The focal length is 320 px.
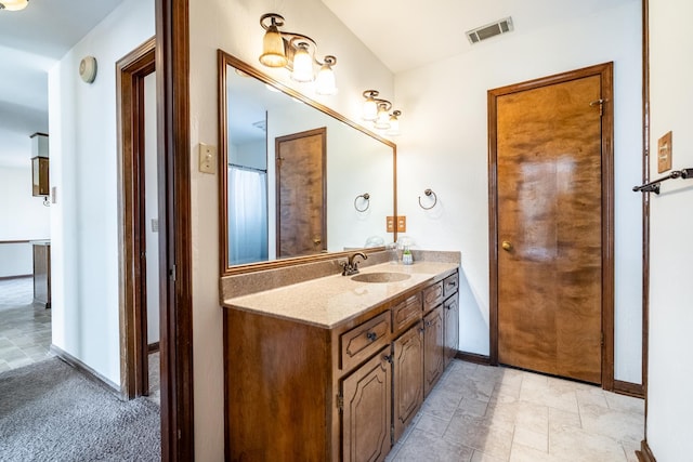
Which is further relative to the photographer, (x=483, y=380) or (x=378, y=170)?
(x=378, y=170)

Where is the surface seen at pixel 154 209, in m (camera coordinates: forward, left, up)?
(2.55, 1.55, 0.17)

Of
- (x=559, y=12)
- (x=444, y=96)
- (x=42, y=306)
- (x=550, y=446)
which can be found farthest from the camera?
(x=42, y=306)

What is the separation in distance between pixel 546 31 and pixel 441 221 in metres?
1.53

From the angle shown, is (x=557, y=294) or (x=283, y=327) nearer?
(x=283, y=327)

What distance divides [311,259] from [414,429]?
1074 millimetres

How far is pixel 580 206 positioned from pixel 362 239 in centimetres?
151

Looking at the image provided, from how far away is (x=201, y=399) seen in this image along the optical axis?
1.28 meters

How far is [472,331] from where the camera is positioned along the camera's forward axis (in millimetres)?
2547

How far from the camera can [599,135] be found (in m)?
2.07

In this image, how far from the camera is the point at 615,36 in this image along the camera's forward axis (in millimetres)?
2047

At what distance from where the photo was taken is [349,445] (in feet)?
3.76

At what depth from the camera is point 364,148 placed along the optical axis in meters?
2.52

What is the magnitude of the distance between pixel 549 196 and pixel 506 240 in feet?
1.38

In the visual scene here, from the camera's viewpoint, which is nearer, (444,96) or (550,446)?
(550,446)

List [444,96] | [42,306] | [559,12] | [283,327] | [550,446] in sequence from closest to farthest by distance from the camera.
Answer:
[283,327] → [550,446] → [559,12] → [444,96] → [42,306]

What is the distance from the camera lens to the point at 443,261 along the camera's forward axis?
2.64 metres

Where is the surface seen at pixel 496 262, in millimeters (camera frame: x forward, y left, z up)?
(2424, -1149, -241)

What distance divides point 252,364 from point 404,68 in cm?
264

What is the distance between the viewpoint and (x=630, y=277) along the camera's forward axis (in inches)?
79.0

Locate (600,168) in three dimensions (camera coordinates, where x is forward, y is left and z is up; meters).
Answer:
(2.07, -1.66, 0.41)

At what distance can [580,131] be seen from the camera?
83.4 inches

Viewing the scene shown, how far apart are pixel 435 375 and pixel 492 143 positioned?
5.69 ft
